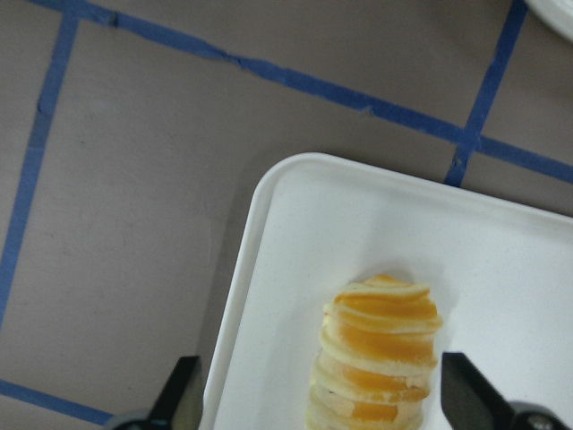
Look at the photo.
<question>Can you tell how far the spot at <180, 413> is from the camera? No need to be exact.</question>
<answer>Looks like 118mm.</answer>
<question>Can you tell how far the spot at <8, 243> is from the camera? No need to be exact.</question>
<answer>Looks like 250mm.</answer>
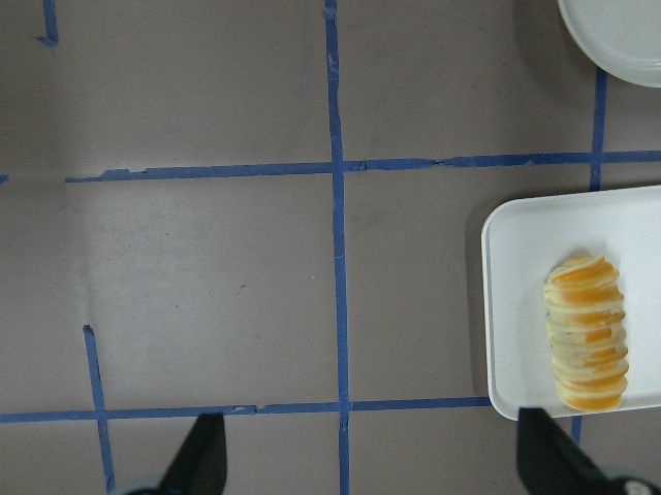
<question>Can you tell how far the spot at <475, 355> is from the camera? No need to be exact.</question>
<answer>Looks like 474mm.</answer>
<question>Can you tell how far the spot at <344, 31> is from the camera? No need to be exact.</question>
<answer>Looks like 414mm.</answer>
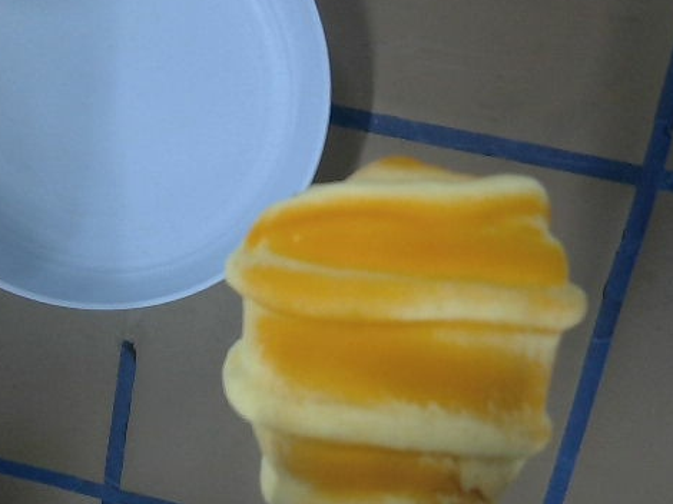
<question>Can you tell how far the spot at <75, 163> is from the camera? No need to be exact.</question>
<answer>Looks like 352mm.</answer>
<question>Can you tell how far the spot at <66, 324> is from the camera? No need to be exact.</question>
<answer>Looks like 375mm.</answer>
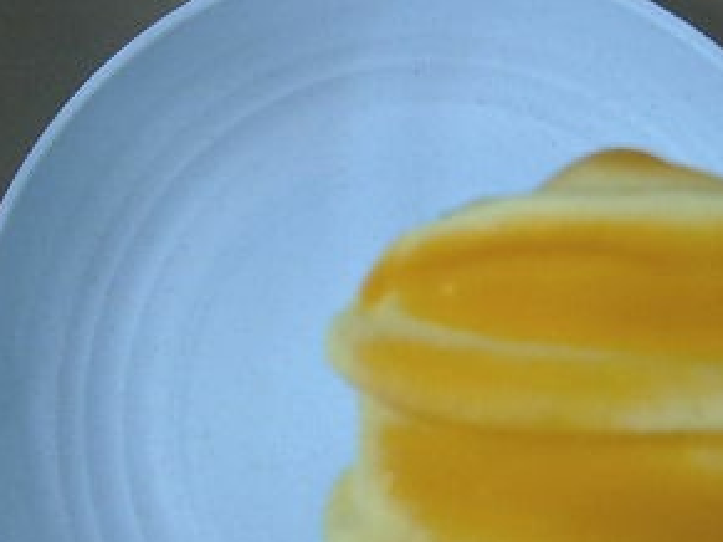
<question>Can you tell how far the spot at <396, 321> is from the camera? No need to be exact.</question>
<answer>Looks like 117mm.</answer>
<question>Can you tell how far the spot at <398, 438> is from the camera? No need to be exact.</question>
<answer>Looks like 114mm.</answer>
